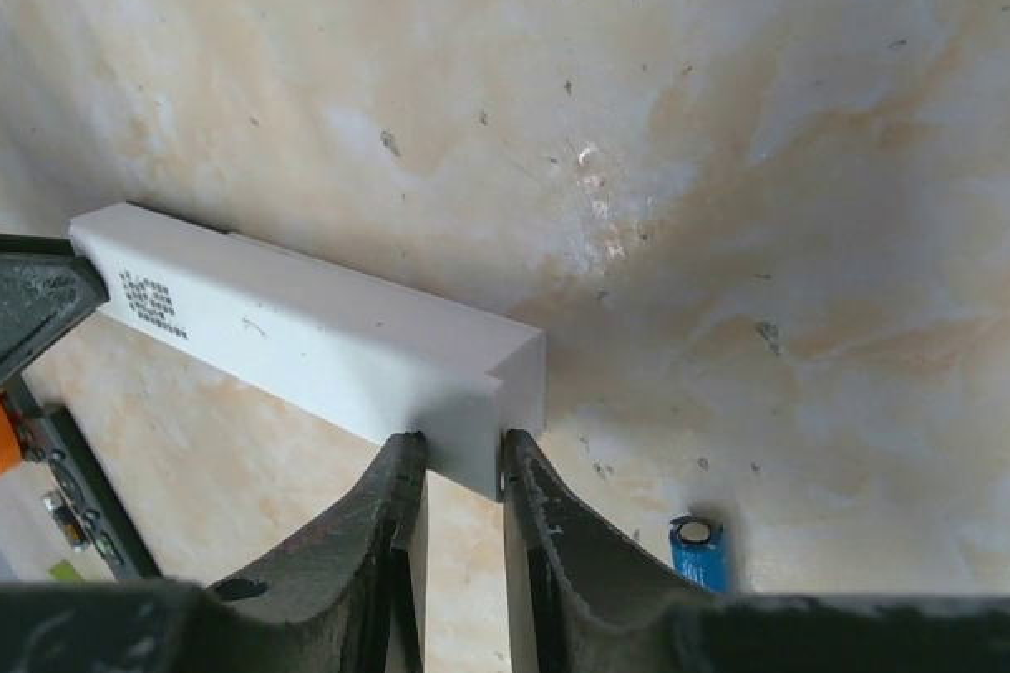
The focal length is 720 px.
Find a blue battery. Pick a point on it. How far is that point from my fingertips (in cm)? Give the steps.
Where the fingertips would meet: pixel (465, 443), depth ~ 14.9 cm
Blue battery: pixel (699, 552), depth ~ 14.0 cm
Forward = object depth - fingertip depth = 14.0 - 14.9 = -0.9 cm
Right of the fingertips ~ 4.6 cm
Down from the fingertips ~ 2.0 cm
Distance = sqrt(forward**2 + right**2 + down**2) = sqrt((-0.9)**2 + 4.6**2 + 2.0**2) = 5.1 cm
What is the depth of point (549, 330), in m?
0.147
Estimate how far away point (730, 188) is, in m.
0.112
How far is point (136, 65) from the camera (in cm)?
19.3
